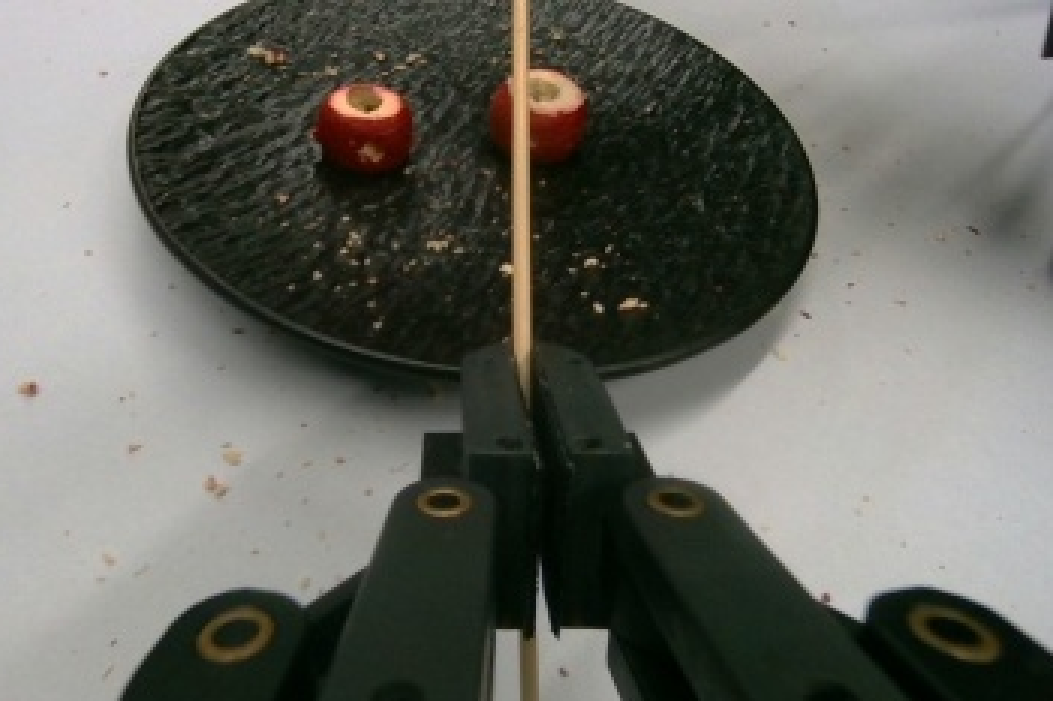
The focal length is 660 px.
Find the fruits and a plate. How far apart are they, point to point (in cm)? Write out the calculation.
Fruits: at (362, 127), depth ≈ 19.1 cm
Plate: at (660, 227), depth ≈ 19.6 cm
Gap in the image plane ≈ 9.3 cm
Depth gap = 19.6 - 19.1 = 0.5 cm
Distance = √(gap in the image plane² + depth gap²) = √(9.3² + 0.5²) = 9.3 cm
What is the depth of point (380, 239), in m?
0.184
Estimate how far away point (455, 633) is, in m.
0.054
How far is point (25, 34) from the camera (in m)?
0.253
